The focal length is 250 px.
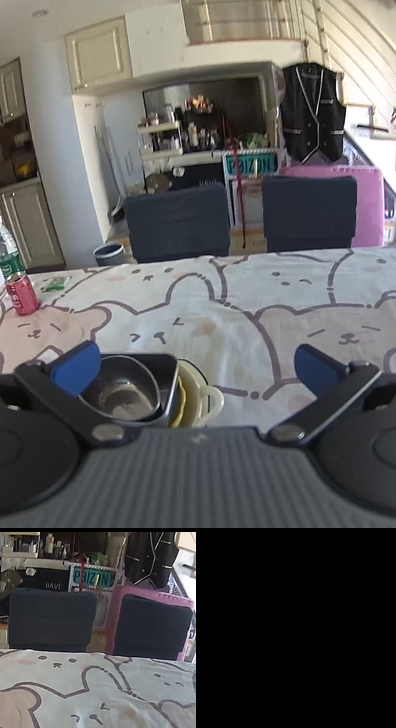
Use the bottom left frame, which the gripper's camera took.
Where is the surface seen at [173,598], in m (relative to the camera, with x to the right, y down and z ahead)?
(0.674, -0.296, 2.192)

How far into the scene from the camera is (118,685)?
658 millimetres

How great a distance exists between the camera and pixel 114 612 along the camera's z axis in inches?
85.09

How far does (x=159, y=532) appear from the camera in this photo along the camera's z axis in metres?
2.052

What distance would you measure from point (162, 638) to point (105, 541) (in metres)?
1.568

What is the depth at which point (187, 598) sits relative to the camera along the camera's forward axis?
88.48 inches

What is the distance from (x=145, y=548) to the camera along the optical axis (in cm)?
208.3

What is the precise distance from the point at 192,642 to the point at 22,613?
81.72 inches

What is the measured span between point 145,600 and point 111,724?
2.714ft

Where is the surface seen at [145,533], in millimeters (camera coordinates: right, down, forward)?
(406, -834, 2036)

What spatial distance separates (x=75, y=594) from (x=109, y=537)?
1.650 meters

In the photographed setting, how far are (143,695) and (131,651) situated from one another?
2.318 ft

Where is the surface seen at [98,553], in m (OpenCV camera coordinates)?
(0.010, -0.717, 2.287)

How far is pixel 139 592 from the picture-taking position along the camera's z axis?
6.860ft

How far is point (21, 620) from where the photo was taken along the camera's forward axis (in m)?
1.069

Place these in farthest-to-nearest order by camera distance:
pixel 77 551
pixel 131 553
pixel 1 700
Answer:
pixel 77 551 > pixel 131 553 > pixel 1 700

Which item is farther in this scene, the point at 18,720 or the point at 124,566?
the point at 124,566

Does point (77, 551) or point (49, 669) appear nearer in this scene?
point (49, 669)

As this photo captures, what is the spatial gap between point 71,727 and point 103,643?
6.318 ft

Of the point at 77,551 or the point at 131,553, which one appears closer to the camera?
the point at 131,553

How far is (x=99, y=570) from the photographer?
2174mm

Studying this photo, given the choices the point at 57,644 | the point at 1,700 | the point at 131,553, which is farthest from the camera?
the point at 131,553

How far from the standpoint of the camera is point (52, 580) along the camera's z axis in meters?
2.182
